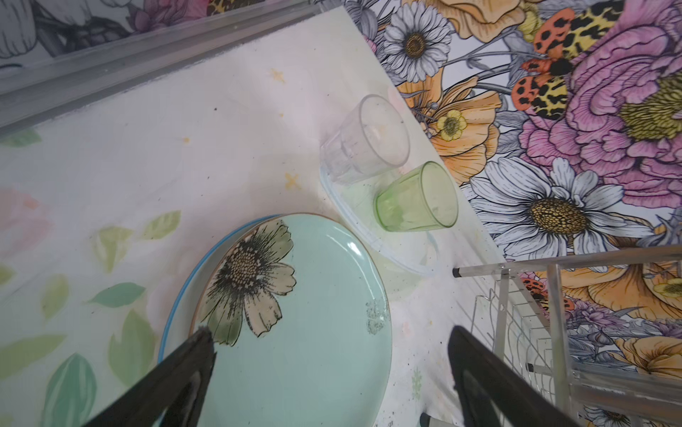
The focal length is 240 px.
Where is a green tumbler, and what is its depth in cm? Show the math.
Pixel: (415, 205)
Endpoints: (411, 170), (419, 230)
Size in the image = √((419 - 411)² + (230 - 170)²) = 61 px
Actual size ≈ 7.4 cm
Distance from the camera = focal length · actual size / size in the image = 240 · 7.4 / 61 = 29.1 cm
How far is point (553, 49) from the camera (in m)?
0.370
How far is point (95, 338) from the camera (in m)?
0.163
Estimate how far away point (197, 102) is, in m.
0.243
